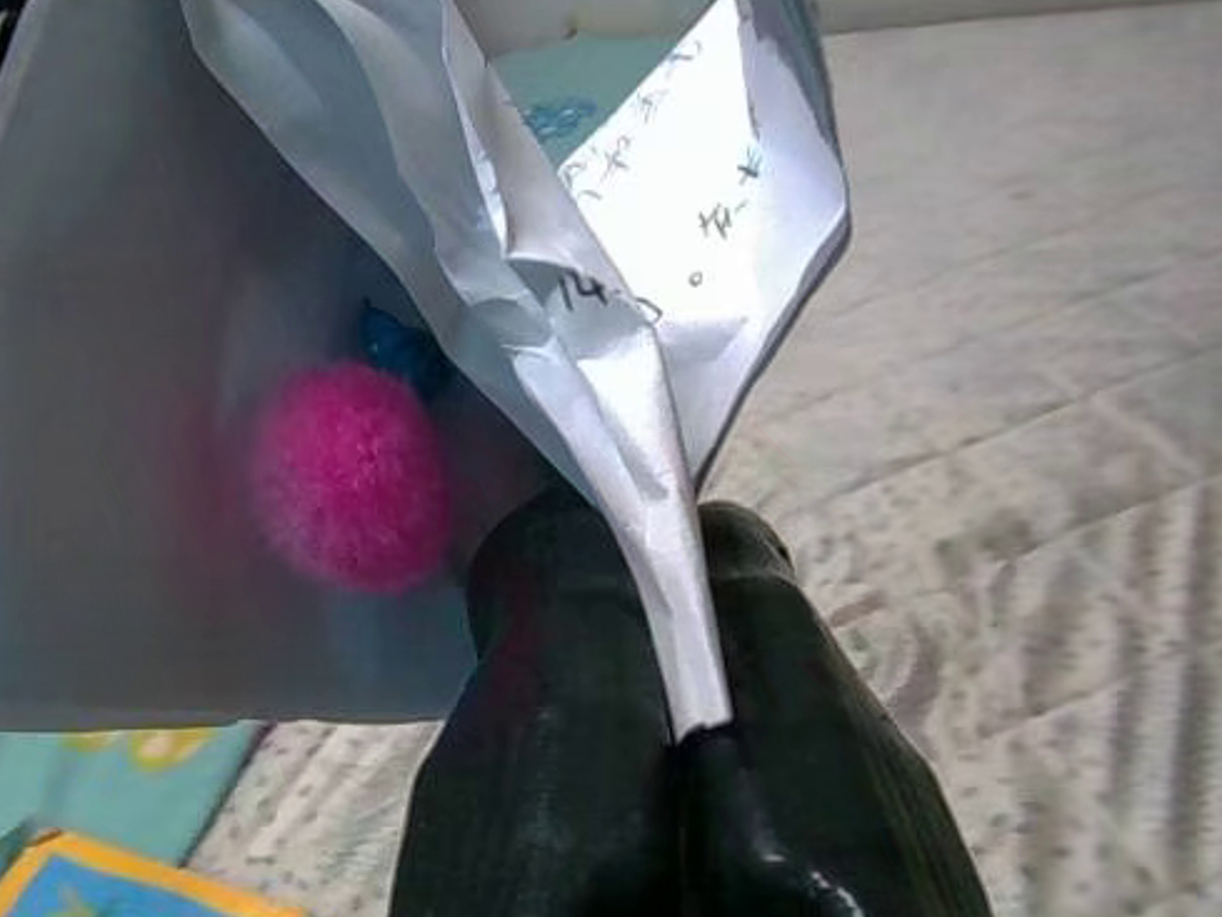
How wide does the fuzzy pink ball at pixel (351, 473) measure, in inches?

0.7 inches

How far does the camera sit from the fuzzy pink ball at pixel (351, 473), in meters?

0.099 meters

